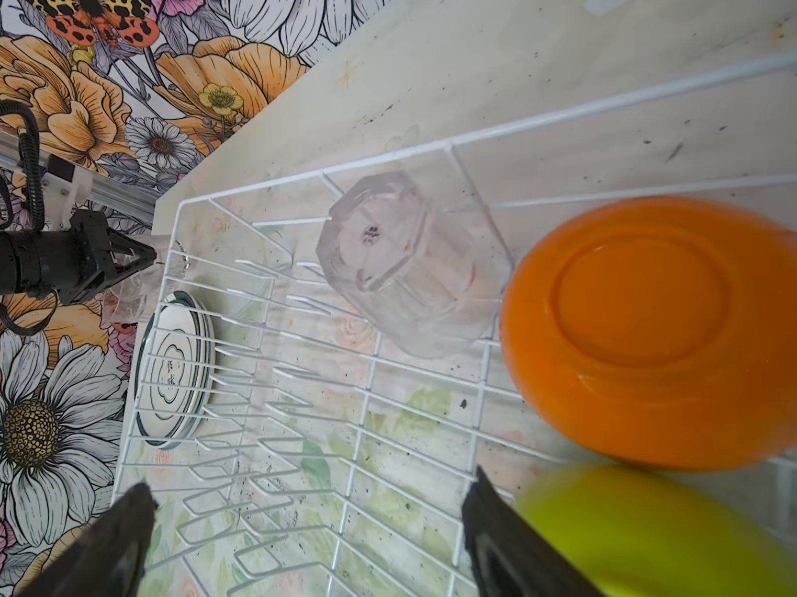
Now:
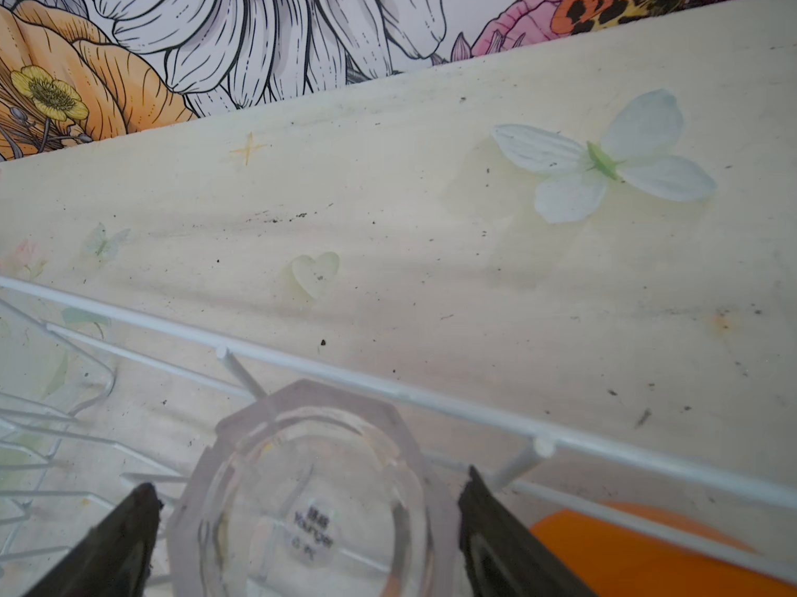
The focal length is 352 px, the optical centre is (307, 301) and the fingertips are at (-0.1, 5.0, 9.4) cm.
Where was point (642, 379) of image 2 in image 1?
[678, 120]
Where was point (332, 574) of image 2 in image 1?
[383, 244]
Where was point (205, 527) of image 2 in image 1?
[332, 250]
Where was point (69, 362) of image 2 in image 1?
[267, 258]
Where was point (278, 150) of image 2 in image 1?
[368, 65]
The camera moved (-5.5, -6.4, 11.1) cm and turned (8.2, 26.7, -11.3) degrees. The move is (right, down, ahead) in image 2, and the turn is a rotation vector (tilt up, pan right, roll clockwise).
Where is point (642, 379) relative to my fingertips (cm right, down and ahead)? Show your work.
Match in image 1: (678, 120)
Lens distortion: small
Without the rotation = (678, 120) rotated by (-8.2, -26.7, 11.3) degrees = (441, 258)
Parallax in x = 441 - 642 = -201 px
Pixels from centre = 441 - 307 = 134 px
Depth = (focal length * move right - pixels from centre * move ahead) / parallax = (352 * (-5.5) - 134 * 11.1) / (-201) = (-1936 - 1487.4) / (-201) = -3423.4 / (-201) = 17.0 cm
Right of the camera: about 16.2 cm
Down from the camera: about 3.5 cm
Offset = (right, down, depth) - fingertips = (16.2, 3.5, 17.0) - (-0.1, 5.0, 9.4) = (16.3, -1.5, 7.6) cm
If I closed now, would that point be between the fingertips? no
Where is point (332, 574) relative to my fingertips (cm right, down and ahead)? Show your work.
Match in image 1: (383, 244)
Lens distortion: small, but non-square pixels can throw off triangulation
Estimated depth: about 8.9 cm
Right of the camera: about 0.6 cm
Down from the camera: about 6.5 cm
Offset = (right, down, depth) - fingertips = (0.6, 6.5, 8.9) - (-0.1, 5.0, 9.4) = (0.7, 1.5, -0.5) cm
If I closed now, would that point be between the fingertips? maybe
